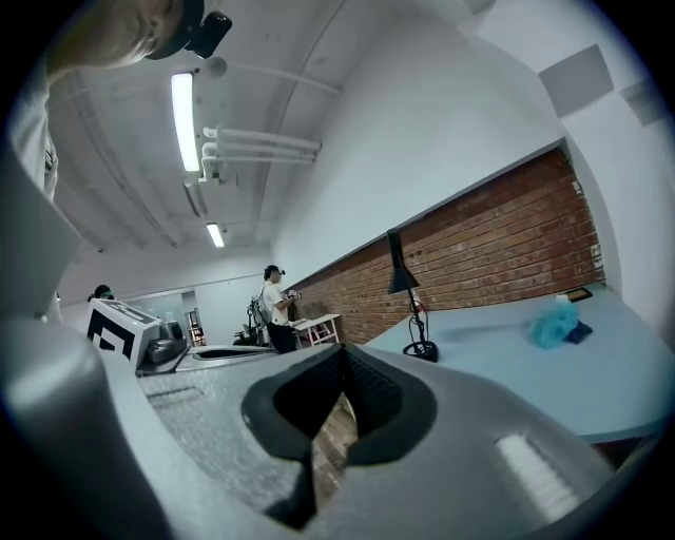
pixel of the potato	Not visible.
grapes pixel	Not in the image.
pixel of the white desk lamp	No white desk lamp in view.
lamp position in the image	x=407, y=286
the spot at x=448, y=155 camera depth	0.67 m.
